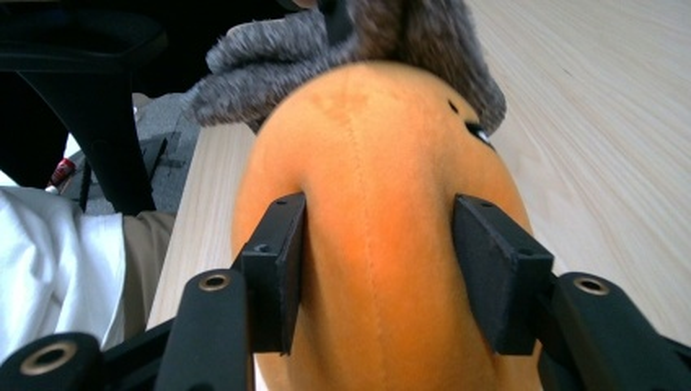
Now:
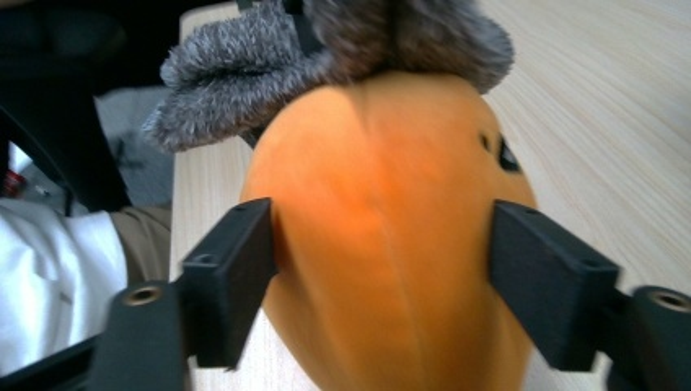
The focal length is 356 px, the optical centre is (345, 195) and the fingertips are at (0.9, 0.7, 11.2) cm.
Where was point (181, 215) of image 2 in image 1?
[183, 223]
